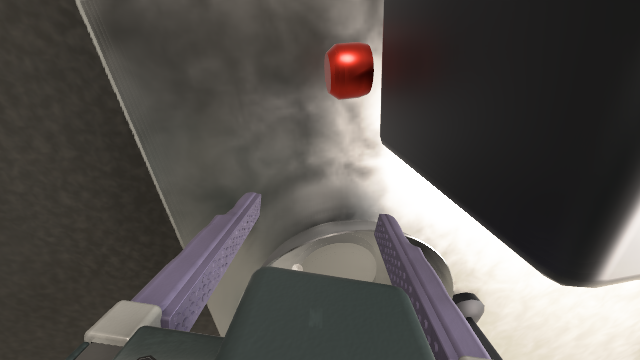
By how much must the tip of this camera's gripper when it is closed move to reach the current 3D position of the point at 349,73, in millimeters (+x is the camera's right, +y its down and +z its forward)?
(24, -107, 21)

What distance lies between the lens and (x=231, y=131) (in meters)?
0.303

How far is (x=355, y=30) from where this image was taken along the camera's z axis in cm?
27.4

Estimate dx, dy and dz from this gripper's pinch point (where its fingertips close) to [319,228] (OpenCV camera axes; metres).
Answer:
(0.000, 0.040, 0.149)

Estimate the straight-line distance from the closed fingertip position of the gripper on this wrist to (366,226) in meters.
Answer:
0.149

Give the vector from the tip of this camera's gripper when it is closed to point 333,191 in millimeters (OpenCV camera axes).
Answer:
(21, -7, 194)

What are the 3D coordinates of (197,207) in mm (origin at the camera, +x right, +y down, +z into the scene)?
(-174, 39, 342)

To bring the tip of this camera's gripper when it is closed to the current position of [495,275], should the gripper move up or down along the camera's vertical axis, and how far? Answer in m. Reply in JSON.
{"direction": "down", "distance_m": 0.173}

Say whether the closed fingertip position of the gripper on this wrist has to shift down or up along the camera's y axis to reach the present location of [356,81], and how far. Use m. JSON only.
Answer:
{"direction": "up", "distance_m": 0.102}

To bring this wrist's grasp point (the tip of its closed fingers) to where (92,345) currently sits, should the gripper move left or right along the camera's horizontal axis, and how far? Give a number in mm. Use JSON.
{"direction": "left", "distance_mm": 52}

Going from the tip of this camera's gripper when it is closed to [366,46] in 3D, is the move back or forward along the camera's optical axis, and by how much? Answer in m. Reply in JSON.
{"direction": "forward", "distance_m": 0.024}

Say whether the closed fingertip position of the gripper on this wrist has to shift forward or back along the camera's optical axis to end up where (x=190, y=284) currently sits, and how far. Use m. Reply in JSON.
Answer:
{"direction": "back", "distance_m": 0.086}

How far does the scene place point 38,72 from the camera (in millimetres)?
961

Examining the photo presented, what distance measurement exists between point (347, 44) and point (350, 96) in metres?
0.039

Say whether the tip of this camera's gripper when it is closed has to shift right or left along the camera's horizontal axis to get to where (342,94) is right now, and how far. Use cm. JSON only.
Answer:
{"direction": "right", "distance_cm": 2.0}

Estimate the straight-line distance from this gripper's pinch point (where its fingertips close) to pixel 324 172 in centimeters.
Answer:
18.2

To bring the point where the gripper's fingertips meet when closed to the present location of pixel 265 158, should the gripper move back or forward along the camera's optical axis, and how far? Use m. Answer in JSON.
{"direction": "forward", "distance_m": 0.158}

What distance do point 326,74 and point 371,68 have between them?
41 mm

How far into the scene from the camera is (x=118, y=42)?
25.0cm

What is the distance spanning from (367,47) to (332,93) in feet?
0.143
